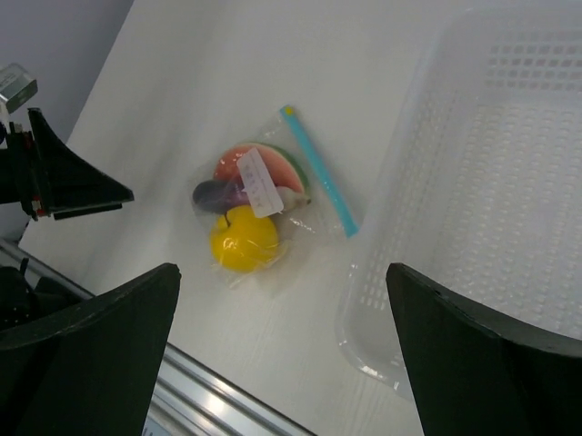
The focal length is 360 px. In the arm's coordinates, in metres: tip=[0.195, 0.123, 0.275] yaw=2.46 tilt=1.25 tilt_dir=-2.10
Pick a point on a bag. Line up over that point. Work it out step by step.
Bag: at (264, 196)
Where the gripper would land: (367, 308)
Offset right in the picture ~ -0.123 m
Offset up in the picture ~ 0.139 m
Picture right, in the arm's axes = (cos(yaw), sin(yaw)) = (cos(2.46), sin(2.46)) = (-0.777, 0.630)
Picture up, in the arm's axes = (-sin(yaw), cos(yaw)) = (-0.630, -0.777)
Move = offset right * picture right + offset up * picture up = -0.123 * (-0.777, 0.630) + 0.139 * (-0.630, -0.777) = (0.008, -0.185) m
Goal = tip + move = (0.195, 0.123) + (0.008, -0.185) = (0.203, -0.062) m
Distance to move = sqrt(0.008**2 + (-0.185)**2) = 0.185 m
Lined up already (within 0.02 m)? 0.185 >= 0.02, so no
